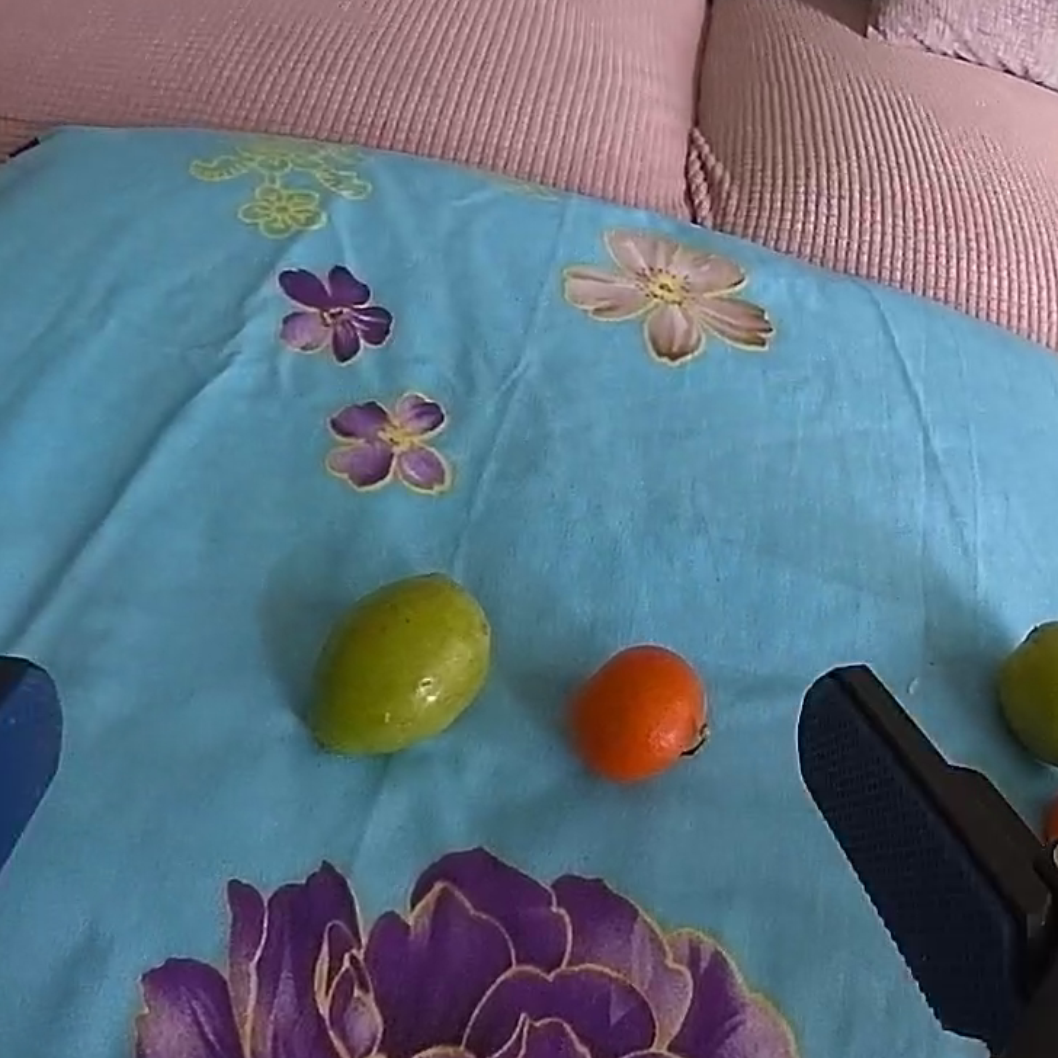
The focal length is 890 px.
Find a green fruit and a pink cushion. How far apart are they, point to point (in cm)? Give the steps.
Green fruit: at (403, 667), depth ≈ 20.9 cm
Pink cushion: at (887, 163), depth ≈ 47.6 cm
Difference in the image plane ≈ 35.5 cm
Depth difference = 47.6 - 20.9 = 26.7 cm
Straight-line distance = √(difference in the image plane² + depth difference²) = √(35.5² + 26.7²) = 44.4 cm
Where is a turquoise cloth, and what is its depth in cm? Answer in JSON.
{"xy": [273, 1003], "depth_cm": 16.6}
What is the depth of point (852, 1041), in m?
0.16
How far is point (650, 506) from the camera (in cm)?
27.9
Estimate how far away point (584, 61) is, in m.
0.53
